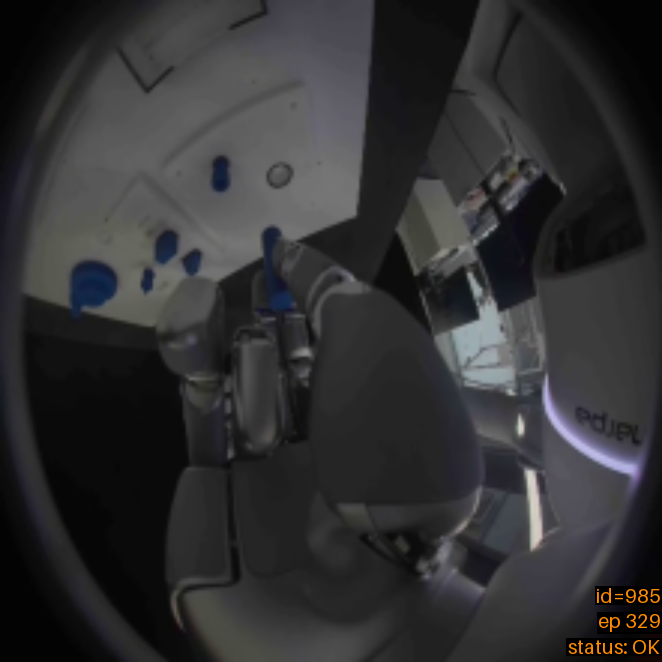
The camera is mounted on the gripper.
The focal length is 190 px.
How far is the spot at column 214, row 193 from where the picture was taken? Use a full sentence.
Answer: Seen from the camera, the spot at column 214, row 193 lies at a depth of 12.3 cm.
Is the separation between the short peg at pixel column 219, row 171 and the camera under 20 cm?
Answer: yes
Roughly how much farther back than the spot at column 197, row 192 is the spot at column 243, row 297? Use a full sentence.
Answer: Subtracting the depth of the spot at column 197, row 192 from that of the spot at column 243, row 297 gives 20.8 cm.
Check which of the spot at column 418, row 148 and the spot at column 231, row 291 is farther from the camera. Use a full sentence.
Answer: Comparing the spot at column 231, row 291 and the spot at column 418, row 148, the more distant object is the spot at column 231, row 291.
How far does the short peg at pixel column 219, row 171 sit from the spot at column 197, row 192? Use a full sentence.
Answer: From the spot at column 197, row 192 to the short peg at pixel column 219, row 171 it is 3.5 cm.
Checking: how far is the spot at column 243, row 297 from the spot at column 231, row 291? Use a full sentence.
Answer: The Euclidean distance from the spot at column 243, row 297 to the spot at column 231, row 291 measures 3.7 cm.
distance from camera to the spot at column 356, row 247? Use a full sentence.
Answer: From the lens, the spot at column 356, row 247 is about 32.3 cm away.
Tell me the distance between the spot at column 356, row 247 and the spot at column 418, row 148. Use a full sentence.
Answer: The straight-line distance between the spot at column 356, row 247 and the spot at column 418, row 148 is 18.0 cm.
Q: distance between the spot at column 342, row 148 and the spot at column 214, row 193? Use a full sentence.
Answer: The real-world distance between the spot at column 342, row 148 and the spot at column 214, row 193 is approximately 11.8 cm.
